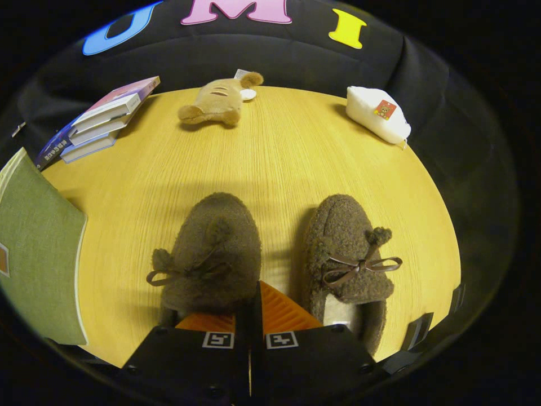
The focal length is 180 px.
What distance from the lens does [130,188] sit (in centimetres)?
22.8

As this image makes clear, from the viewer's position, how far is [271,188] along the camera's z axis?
253mm

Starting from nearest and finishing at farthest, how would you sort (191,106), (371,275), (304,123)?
(371,275)
(191,106)
(304,123)

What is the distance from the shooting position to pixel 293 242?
212mm

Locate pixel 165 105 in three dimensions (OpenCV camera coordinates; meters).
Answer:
(-0.283, -0.322, 0.387)

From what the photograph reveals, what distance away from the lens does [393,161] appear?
337 millimetres

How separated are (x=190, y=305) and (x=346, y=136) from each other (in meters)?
0.421

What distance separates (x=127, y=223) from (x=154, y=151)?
0.161 m

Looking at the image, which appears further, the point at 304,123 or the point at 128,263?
the point at 304,123

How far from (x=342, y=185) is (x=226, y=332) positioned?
26.7cm

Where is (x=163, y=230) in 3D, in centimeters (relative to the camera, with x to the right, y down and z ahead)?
(-13.3, 3.9, 20.1)

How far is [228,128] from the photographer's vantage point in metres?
0.326

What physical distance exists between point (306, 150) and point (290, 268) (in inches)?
8.80

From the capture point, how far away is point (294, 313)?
9.3cm

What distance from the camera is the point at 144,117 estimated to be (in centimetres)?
34.8

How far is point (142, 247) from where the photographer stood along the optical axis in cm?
18.4

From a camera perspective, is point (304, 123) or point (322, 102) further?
point (322, 102)

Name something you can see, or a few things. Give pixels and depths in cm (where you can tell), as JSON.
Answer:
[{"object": "wooden table", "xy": [280, 158], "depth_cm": 29.0}, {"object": "storage box", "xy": [38, 248]}, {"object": "white pouch", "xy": [377, 113], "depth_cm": 30.5}, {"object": "tan plush toy", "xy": [218, 101], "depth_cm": 29.2}]
